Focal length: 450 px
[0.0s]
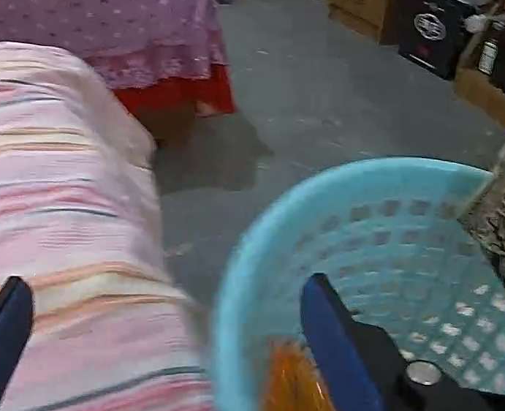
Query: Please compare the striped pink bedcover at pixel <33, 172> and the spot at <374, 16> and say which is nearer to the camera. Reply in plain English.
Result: Between the spot at <374, 16> and the striped pink bedcover at pixel <33, 172>, the nearer to the camera turns out to be the striped pink bedcover at pixel <33, 172>.
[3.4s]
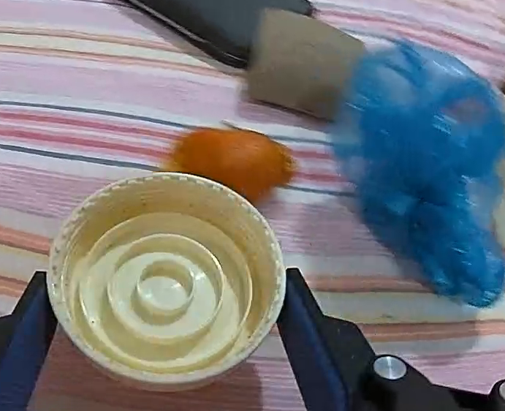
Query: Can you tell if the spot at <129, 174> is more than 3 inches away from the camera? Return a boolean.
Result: true
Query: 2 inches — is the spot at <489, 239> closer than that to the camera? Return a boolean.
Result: false
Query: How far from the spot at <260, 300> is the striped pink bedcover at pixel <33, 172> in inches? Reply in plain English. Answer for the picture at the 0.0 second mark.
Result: The direct distance between the striped pink bedcover at pixel <33, 172> and the spot at <260, 300> works out to 5.8 inches.
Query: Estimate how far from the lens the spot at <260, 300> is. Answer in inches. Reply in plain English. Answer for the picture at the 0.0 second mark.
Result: The camera is separated from the spot at <260, 300> by 7.7 inches.
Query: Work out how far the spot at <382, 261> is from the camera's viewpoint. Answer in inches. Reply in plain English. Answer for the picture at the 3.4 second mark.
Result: Along the camera's viewing axis, the spot at <382, 261> is 6.6 inches out.
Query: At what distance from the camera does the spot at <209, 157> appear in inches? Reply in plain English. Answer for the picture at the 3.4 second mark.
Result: The distance between the lens and the spot at <209, 157> is 6.4 inches.
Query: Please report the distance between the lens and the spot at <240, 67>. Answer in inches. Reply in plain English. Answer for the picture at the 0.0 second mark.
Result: The depth of the spot at <240, 67> is 61.0 inches.
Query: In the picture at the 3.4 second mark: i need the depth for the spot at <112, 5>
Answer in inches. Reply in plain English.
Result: By my estimate, the spot at <112, 5> is 9.9 inches from the camera.
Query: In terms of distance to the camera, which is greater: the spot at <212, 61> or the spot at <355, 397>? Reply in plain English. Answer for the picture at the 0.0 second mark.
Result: Between the spot at <212, 61> and the spot at <355, 397>, the one lying at greater depth is the spot at <212, 61>.
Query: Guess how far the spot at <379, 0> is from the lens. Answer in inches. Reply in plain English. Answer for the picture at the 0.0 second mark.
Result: The z-distance from the camera to the spot at <379, 0> is 69.3 inches.
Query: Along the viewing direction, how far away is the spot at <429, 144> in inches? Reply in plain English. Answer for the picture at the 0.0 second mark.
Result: Measured from the camera, the spot at <429, 144> is 49.9 inches away.
